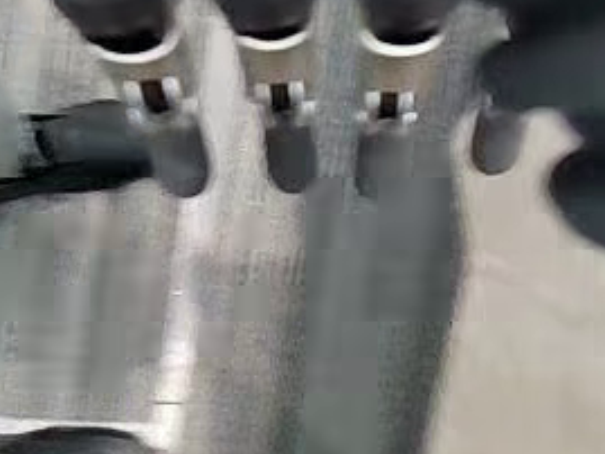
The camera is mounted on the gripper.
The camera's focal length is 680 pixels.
**Question:** Does the spot at column 208, row 300 sit beyond the 400 millimetres mark from the camera?
**Answer:** yes

**Question:** If I drew a straight line from the spot at column 34, row 124 to the spot at column 306, row 248, how long would it be?
**Answer:** approx 253 millimetres

**Question:** Given the spot at column 34, row 124 and the spot at column 500, row 55, return the one farther from the camera.
**Answer:** The spot at column 34, row 124 is the farther one.

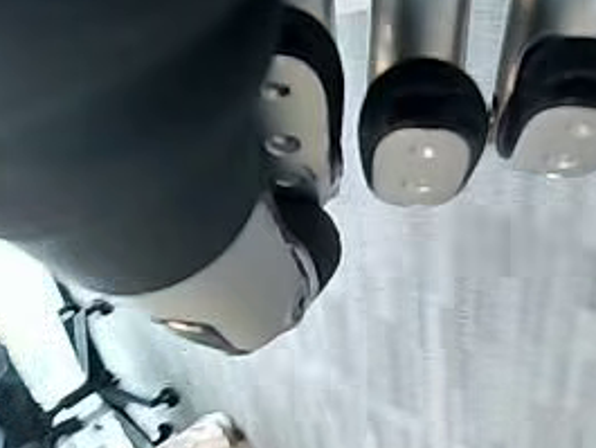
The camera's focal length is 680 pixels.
**Question:** Does the spot at column 543, row 79 sit beyond the 60 millimetres mark from the camera?
**Answer:** yes

**Question:** If I drew a straight line from the spot at column 574, row 91 to the spot at column 594, row 138, how long would it be?
**Answer:** approx 9 millimetres

**Question:** Given the spot at column 594, row 138 and the spot at column 428, row 266, return the one farther from the camera.
**Answer:** The spot at column 428, row 266 is the farther one.

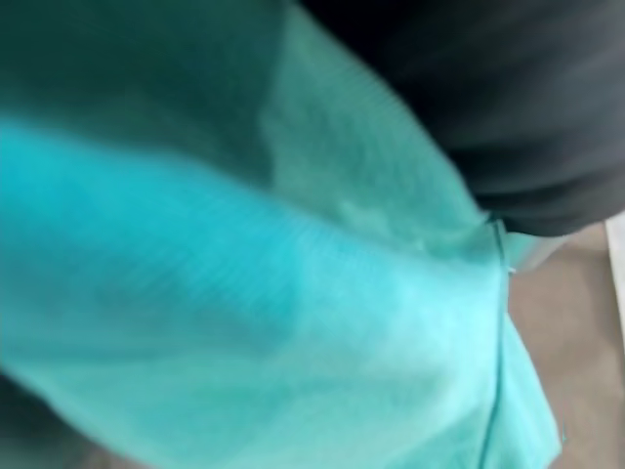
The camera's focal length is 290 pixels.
**Question:** Does the spot at column 495, row 63 sit beyond the 20 millimetres mark from the camera?
**Answer:** yes

**Question:** If I drew a straight line from the spot at column 293, row 136 to the spot at column 495, row 63, how long would it be?
**Answer:** approx 42 millimetres

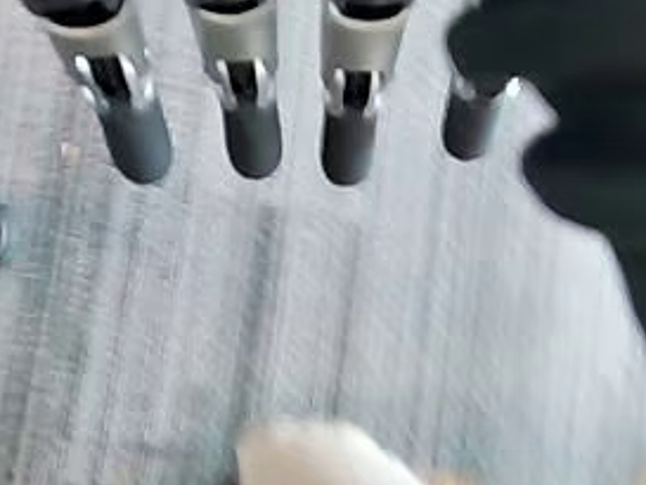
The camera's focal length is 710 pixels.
**Question:** Does the spot at column 334, row 417 sit beyond the 400 millimetres mark from the camera?
**Answer:** yes

**Question:** If I drew a straight line from the spot at column 334, row 417 to the spot at column 65, row 462, how long would it be?
**Answer:** approx 196 millimetres

